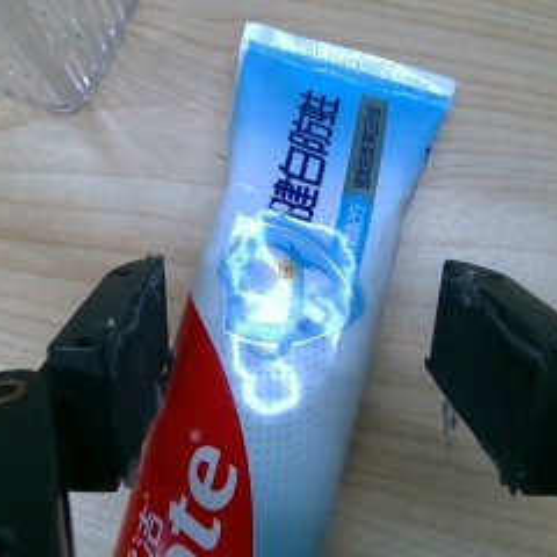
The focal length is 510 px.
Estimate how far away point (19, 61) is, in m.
0.12
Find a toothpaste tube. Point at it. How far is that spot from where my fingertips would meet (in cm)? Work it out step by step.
Where the fingertips would meet: at (299, 307), depth ≈ 11.2 cm
Toothpaste tube: at (340, 110), depth ≈ 13.1 cm
Ahead = object depth − fingertip depth = 13.1 − 11.2 = 1.9 cm
Right of the fingertips ≈ 1.2 cm
Down from the fingertips ≈ -5.0 cm
Total distance = √(ahead² + right² + down²) = √(1.9² + 1.2² + (-5.0)²) = 5.5 cm
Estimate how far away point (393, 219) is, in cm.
11.9
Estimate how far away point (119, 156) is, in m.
0.14
